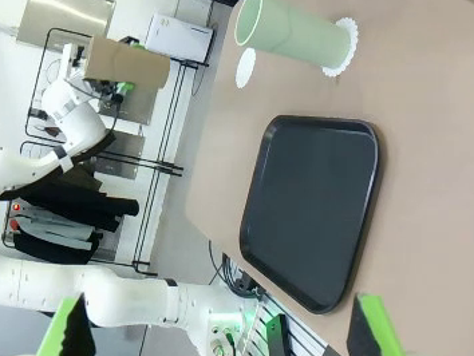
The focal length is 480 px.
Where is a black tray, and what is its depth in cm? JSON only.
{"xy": [303, 229], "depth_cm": 70.3}
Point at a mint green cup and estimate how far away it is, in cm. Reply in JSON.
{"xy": [273, 26], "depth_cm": 64.2}
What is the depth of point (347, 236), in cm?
60.0
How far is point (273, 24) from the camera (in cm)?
64.2
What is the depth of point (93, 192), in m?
4.287
